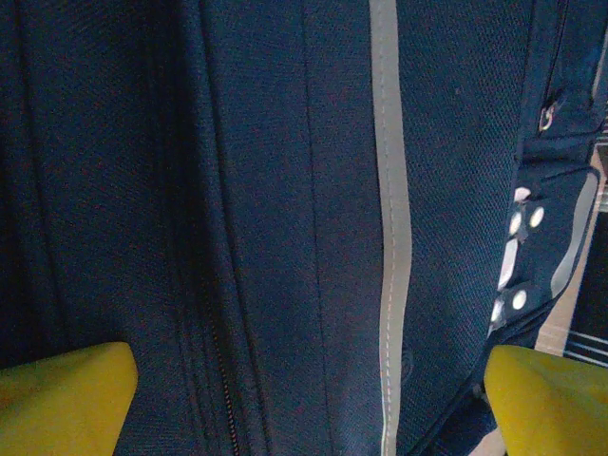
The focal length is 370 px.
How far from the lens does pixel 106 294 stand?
8.6 centimetres

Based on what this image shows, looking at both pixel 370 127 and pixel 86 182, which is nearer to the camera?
pixel 86 182

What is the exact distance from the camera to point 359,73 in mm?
105

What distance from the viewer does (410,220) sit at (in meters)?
0.137

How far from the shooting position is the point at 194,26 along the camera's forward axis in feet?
0.248

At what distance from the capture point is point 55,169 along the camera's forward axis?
78mm

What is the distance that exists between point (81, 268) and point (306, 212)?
0.058 meters

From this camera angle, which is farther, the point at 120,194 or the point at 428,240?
the point at 428,240

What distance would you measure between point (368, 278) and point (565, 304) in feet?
1.990

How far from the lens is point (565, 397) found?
66 millimetres

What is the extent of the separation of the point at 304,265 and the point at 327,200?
20 millimetres

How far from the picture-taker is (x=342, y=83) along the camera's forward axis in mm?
103

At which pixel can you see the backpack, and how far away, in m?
(143, 190), 0.088 m

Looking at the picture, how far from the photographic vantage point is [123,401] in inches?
3.49

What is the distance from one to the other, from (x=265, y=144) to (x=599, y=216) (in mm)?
814

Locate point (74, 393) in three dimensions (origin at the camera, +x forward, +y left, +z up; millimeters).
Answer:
(71, 45, -32)

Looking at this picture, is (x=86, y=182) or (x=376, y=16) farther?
(x=376, y=16)

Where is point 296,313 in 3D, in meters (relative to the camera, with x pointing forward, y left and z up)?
(0.109, 0.002, -0.026)
